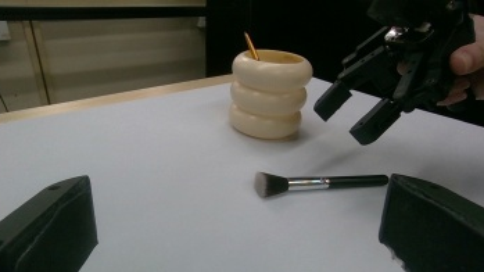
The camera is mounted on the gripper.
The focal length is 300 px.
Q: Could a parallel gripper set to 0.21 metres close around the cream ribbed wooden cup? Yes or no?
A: Yes.
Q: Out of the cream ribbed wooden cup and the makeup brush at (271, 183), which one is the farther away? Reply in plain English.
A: The cream ribbed wooden cup is deeper.
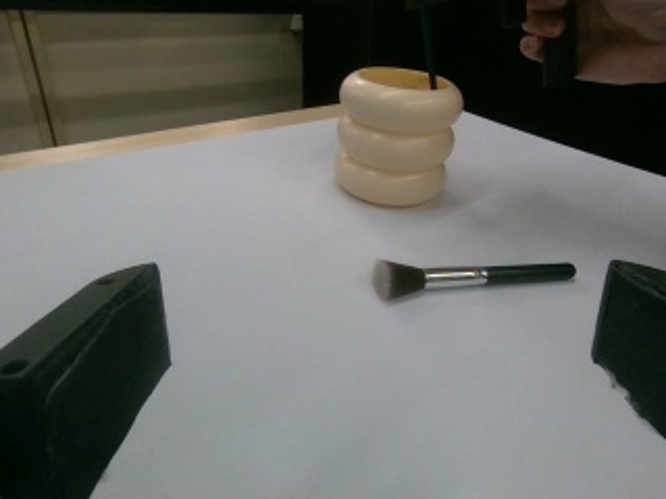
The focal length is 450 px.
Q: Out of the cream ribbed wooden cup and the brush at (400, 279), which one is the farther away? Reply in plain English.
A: The cream ribbed wooden cup is deeper.
